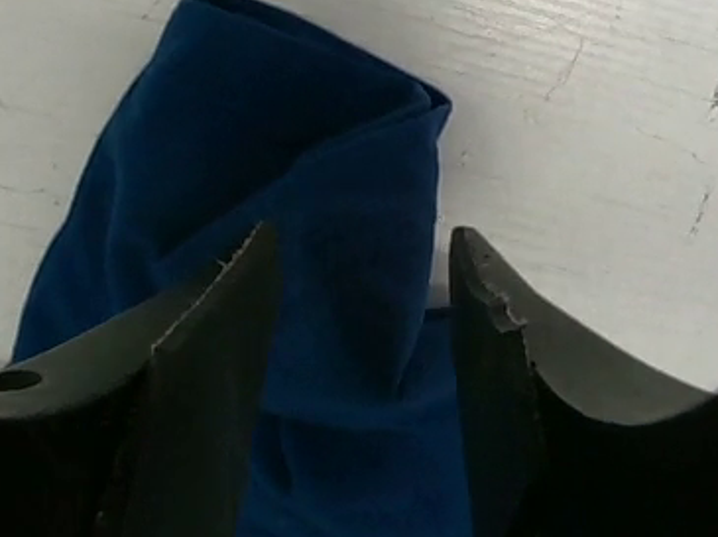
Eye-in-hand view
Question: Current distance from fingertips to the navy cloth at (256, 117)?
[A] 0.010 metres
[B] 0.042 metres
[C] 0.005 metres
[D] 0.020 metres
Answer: B

